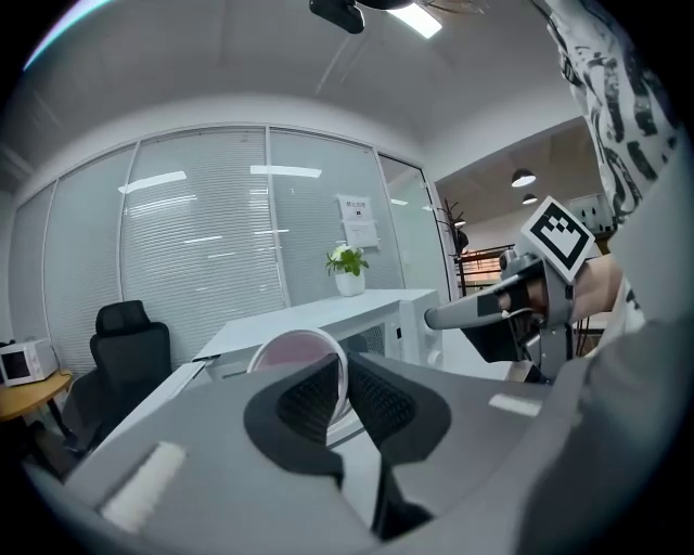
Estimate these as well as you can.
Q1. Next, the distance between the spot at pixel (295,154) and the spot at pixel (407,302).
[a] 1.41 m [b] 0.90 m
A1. a

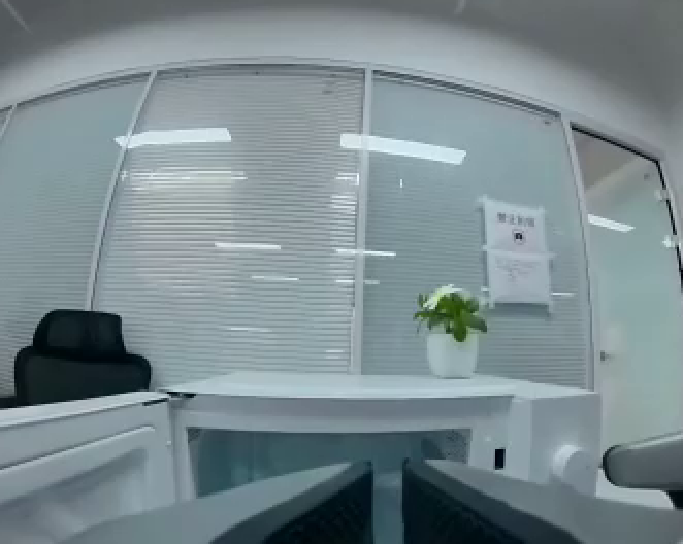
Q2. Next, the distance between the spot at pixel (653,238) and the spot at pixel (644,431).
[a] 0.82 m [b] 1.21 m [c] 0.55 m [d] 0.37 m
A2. b

